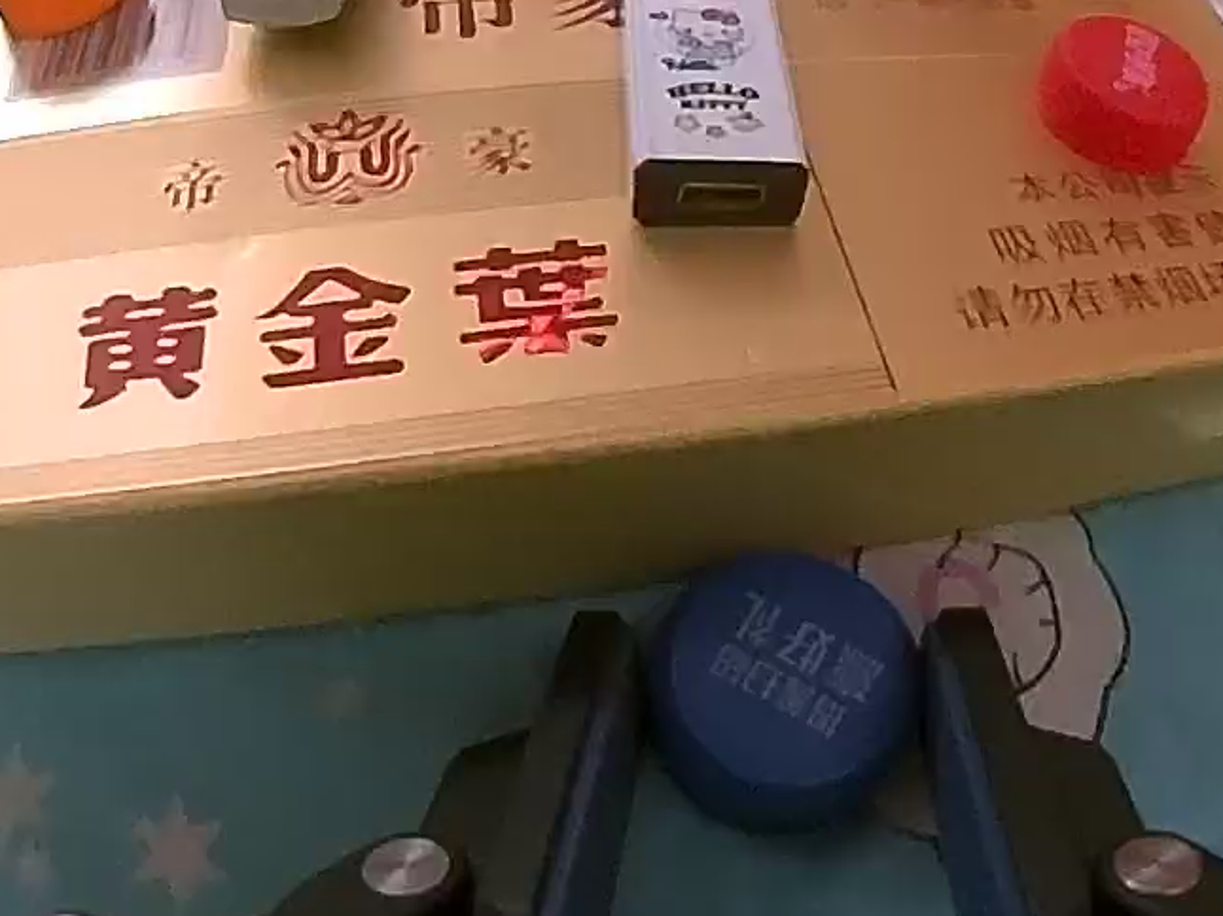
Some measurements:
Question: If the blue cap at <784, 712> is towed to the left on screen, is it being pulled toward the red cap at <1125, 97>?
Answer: No

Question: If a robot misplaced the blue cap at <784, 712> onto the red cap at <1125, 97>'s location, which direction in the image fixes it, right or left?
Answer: Left

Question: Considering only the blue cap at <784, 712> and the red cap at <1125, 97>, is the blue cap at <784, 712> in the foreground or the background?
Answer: The foreground

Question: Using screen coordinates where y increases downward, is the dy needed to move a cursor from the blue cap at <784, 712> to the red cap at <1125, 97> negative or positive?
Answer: Negative

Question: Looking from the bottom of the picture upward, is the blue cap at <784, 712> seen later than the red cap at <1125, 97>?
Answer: No

